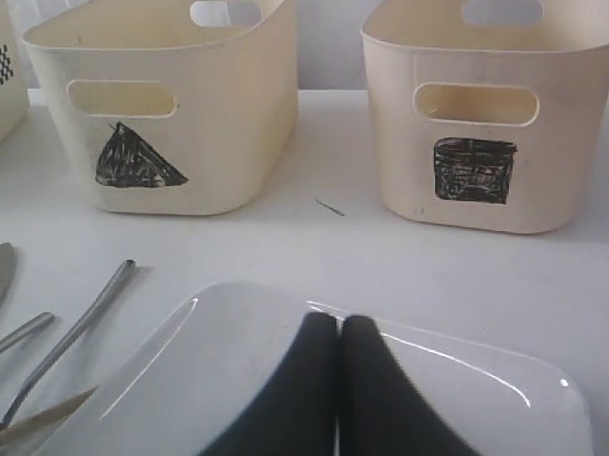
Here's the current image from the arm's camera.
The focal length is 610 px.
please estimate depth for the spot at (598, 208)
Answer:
~44.5 centimeters
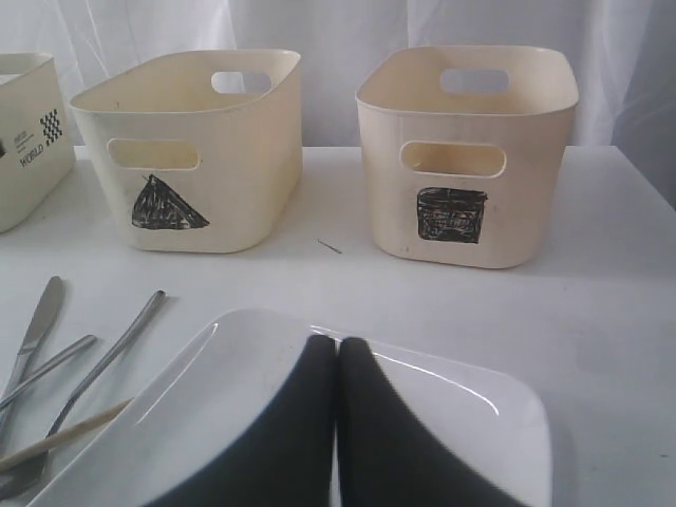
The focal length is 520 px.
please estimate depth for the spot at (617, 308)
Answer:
~38.3 centimeters
